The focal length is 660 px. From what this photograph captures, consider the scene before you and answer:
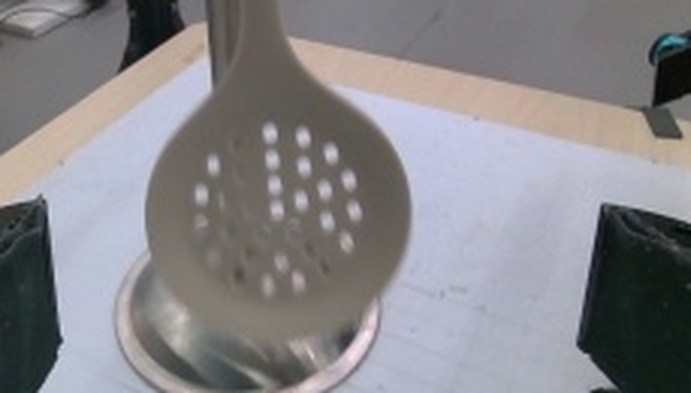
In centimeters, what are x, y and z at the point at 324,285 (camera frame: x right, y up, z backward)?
(-1.0, -3.6, -26.7)

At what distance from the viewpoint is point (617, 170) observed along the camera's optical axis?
0.491 metres

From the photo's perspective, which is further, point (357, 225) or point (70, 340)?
point (70, 340)

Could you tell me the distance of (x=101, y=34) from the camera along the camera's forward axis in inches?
81.08

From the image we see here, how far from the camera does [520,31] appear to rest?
232.1cm

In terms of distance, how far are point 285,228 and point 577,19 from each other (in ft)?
7.876

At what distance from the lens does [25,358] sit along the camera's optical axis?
80 millimetres

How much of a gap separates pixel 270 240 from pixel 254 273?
1.5cm

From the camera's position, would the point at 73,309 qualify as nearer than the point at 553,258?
Yes

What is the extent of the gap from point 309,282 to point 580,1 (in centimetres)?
256.6

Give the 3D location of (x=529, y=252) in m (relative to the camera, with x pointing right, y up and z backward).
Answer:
(0.109, -0.034, -0.416)

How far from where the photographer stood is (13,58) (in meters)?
1.897

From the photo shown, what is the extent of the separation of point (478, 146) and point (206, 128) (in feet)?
0.987

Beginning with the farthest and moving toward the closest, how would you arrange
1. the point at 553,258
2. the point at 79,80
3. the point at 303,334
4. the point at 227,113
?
1. the point at 79,80
2. the point at 553,258
3. the point at 303,334
4. the point at 227,113

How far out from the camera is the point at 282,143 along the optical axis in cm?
25.3

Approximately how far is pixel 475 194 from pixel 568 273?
0.273 feet

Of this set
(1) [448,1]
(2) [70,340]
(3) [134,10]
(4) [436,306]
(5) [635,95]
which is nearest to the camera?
(2) [70,340]

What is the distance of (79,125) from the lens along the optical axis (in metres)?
0.524

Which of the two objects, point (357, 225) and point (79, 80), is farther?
point (79, 80)

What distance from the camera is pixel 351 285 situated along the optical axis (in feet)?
0.872

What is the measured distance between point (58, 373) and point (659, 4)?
2701 mm

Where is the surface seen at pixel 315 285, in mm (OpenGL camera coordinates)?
(-13, -36, -267)

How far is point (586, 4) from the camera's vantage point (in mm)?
2529
